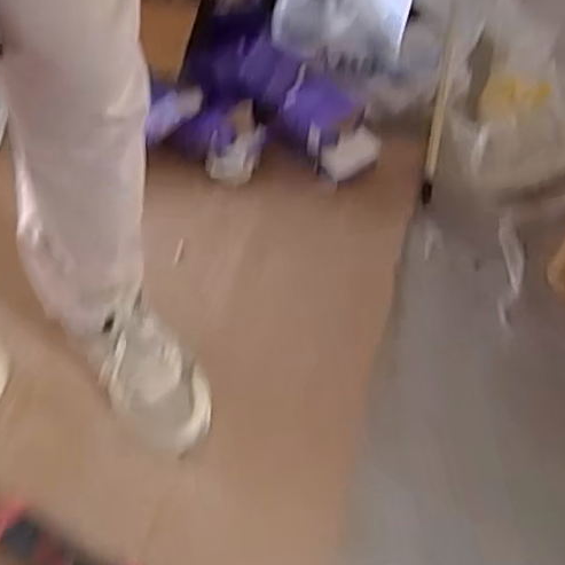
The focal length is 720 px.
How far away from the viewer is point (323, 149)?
3.740 feet

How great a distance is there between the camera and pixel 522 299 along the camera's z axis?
41.13 inches

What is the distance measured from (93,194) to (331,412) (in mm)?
431

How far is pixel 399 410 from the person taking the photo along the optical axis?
36.88 inches

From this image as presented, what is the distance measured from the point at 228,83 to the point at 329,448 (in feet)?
2.06

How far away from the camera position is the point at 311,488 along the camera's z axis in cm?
85.9

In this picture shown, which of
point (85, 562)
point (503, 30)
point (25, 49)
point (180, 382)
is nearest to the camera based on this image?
point (25, 49)

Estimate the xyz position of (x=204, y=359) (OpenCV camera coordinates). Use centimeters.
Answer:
(-10.5, 10.3, 95.8)

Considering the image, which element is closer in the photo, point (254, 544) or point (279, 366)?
point (254, 544)

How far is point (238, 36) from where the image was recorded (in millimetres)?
1281

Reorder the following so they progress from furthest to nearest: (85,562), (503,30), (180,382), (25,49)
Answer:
(503,30) > (180,382) > (85,562) > (25,49)

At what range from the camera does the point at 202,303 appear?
3.337 ft

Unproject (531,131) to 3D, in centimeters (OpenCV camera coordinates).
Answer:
(42.4, -25.8, 123.8)

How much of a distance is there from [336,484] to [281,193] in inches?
19.10

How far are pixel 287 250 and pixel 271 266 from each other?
4.2cm

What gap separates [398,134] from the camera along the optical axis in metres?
1.20

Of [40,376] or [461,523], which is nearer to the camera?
[461,523]

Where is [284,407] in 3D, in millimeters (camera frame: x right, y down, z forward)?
(2, 160, 922)

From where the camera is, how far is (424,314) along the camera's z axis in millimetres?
1039

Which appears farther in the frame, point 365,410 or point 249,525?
point 365,410

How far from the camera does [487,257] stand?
109.6cm

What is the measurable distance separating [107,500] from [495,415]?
498mm

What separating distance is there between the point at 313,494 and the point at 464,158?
60.2 cm
